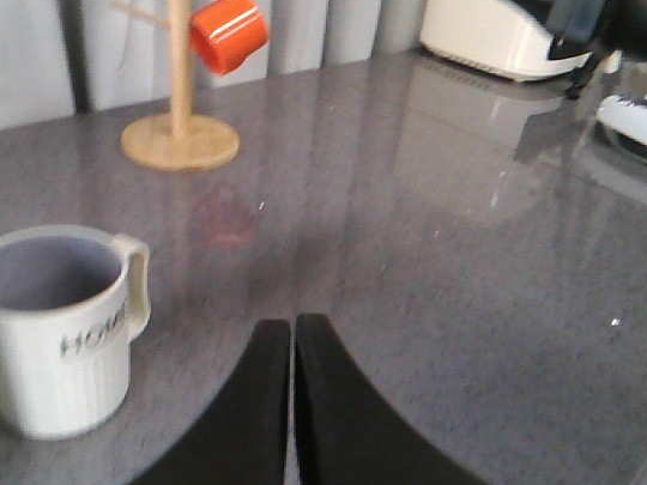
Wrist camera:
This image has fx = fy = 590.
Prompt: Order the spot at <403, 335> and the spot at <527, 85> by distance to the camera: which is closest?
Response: The spot at <403, 335>.

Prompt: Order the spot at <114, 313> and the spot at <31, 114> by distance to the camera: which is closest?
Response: The spot at <114, 313>.

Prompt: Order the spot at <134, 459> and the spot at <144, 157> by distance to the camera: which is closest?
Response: The spot at <134, 459>.

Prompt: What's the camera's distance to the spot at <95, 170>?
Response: 60.4 cm.

